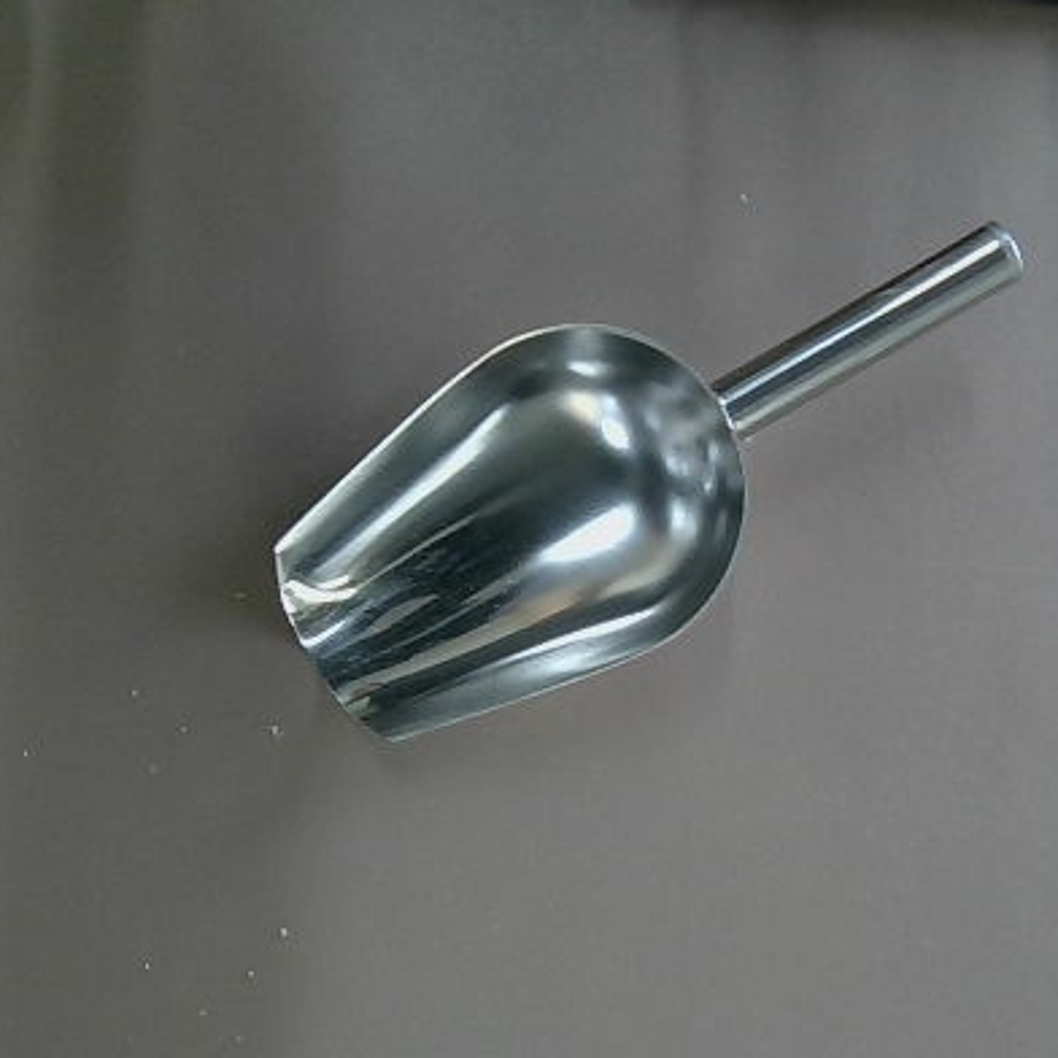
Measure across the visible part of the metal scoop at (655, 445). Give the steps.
Physical size ≈ 8.0 cm
Edge pixels: (553, 327), (736, 540)
Size in the image = √((736 − 553)² + (540 − 327)²) = 281 px
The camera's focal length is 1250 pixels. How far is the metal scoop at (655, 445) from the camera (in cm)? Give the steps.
Depth = focal length × physical size / size in the image = 1250 × 8.0 / 281 = 35.6 cm
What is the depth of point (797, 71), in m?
0.402
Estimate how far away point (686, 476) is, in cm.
36.5
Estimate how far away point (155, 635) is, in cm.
38.5
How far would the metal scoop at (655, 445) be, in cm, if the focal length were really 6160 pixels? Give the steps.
Depth = focal length × physical size / size in the image = 6160 × 8.0 / 281 = 175.4 cm
